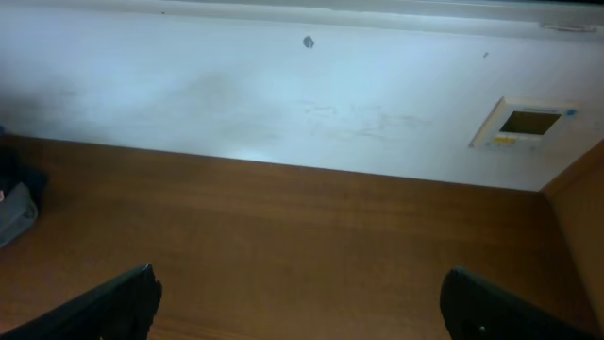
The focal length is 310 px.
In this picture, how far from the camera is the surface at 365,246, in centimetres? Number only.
63.9
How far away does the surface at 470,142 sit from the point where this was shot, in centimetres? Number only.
62.7
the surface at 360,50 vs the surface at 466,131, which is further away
surface at 466,131
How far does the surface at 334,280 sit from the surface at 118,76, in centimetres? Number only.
59.2
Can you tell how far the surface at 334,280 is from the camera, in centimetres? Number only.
59.6
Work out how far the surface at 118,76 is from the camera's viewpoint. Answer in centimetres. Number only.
61.2
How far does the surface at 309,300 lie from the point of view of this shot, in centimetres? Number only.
57.3
